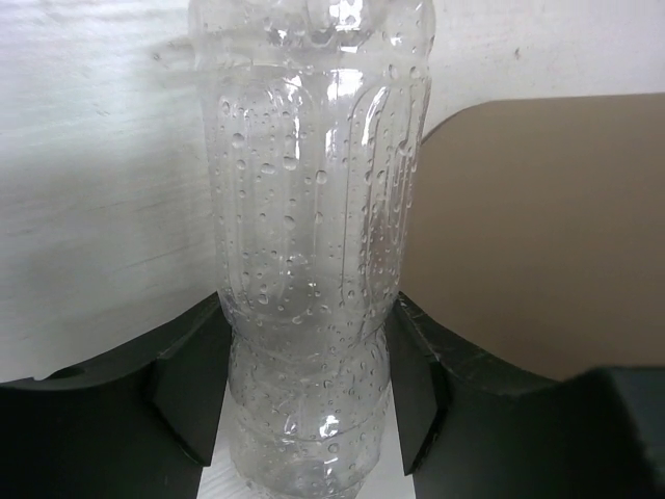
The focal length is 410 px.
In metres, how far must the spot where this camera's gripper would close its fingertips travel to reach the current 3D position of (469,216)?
0.07

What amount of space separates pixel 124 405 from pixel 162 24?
111mm

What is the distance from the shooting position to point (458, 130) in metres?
0.18

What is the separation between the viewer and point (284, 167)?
10.5 cm

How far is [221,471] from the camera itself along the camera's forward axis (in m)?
0.19

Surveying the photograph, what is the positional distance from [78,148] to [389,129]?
0.09 metres

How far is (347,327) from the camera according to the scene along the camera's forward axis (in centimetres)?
12.3

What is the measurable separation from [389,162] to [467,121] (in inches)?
3.94

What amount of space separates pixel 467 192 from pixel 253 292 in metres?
0.09

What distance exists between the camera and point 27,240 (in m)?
0.12

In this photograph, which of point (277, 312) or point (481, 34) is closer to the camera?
point (277, 312)

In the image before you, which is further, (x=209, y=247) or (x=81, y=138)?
(x=209, y=247)

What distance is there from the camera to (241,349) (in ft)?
0.44

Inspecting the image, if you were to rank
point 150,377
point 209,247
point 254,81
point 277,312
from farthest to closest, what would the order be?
point 209,247 → point 277,312 → point 254,81 → point 150,377

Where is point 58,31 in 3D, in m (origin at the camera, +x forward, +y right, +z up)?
(0.111, -0.073, 0.061)

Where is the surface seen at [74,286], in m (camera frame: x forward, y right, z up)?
(0.134, -0.083, -0.011)

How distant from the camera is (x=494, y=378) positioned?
70 millimetres

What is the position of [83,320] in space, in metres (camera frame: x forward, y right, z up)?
(0.140, -0.083, -0.023)

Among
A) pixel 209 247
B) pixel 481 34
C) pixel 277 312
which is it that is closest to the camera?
pixel 277 312

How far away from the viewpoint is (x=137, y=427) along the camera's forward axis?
72 millimetres

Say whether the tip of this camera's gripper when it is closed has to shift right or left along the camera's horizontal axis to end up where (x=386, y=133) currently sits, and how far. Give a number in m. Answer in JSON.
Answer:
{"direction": "right", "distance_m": 0.021}

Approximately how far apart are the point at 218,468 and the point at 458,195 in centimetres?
16.5

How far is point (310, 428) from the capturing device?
0.14 meters

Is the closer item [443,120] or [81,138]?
[81,138]

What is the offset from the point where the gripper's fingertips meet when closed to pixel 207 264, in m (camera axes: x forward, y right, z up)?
(0.006, -0.039, 0.012)

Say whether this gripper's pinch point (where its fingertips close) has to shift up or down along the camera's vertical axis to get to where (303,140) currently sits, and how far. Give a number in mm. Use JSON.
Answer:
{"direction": "up", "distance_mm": 44}

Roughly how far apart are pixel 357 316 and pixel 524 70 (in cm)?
17.6
